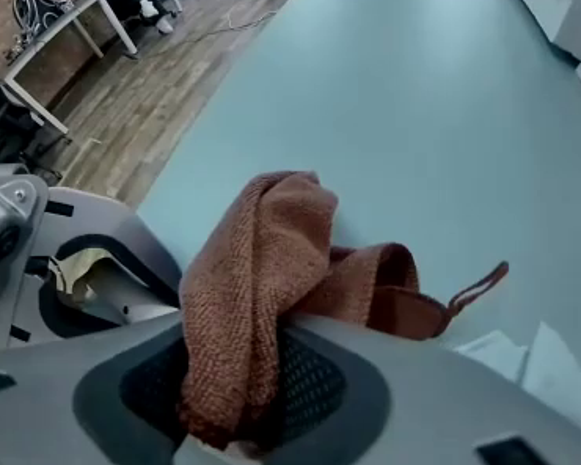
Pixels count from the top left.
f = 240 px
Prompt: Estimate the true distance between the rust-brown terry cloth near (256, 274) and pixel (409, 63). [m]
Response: 0.277 m

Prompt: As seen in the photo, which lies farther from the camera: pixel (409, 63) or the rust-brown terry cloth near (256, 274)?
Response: pixel (409, 63)

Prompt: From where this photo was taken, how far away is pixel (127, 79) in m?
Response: 1.609 m

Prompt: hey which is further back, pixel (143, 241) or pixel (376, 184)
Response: pixel (376, 184)

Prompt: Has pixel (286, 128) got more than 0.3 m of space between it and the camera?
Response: no

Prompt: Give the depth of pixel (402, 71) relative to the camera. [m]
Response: 0.215 m

